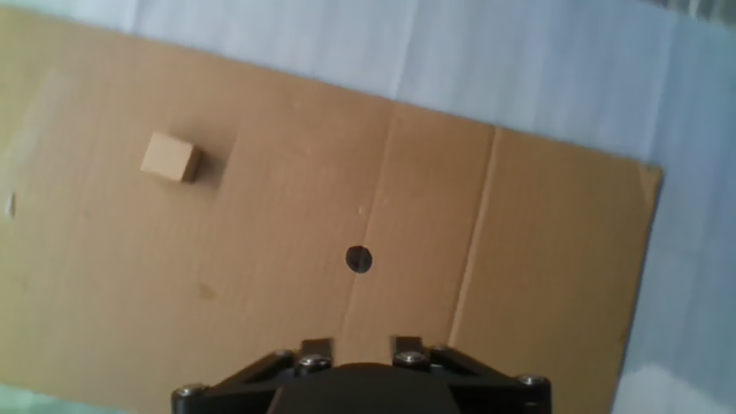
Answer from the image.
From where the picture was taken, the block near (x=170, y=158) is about 377 millimetres away.
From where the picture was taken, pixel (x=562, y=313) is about 424 millimetres away.
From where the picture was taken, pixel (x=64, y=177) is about 400 millimetres away.
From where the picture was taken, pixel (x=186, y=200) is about 406 millimetres away.
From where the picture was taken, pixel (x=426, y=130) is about 423 millimetres away.
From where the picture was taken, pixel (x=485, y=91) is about 432 millimetres away.
